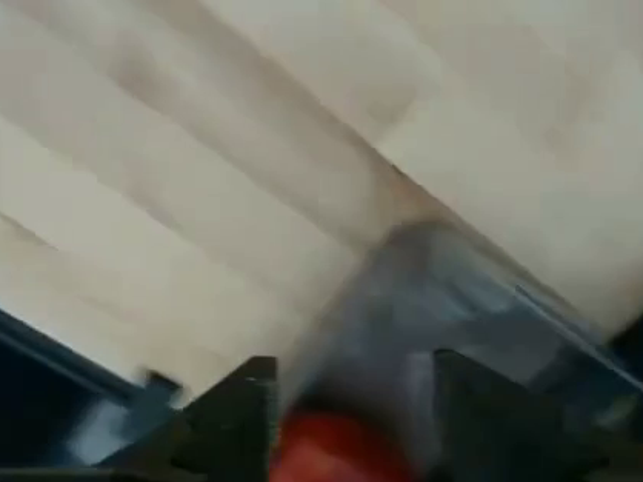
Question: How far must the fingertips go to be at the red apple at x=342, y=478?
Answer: About 16.0 cm from the red apple at x=342, y=478.

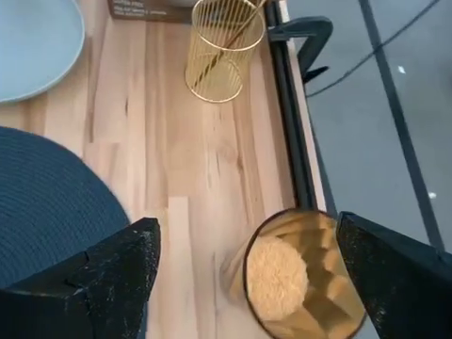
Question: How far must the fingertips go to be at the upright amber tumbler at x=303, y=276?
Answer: About 18.9 cm from the upright amber tumbler at x=303, y=276.

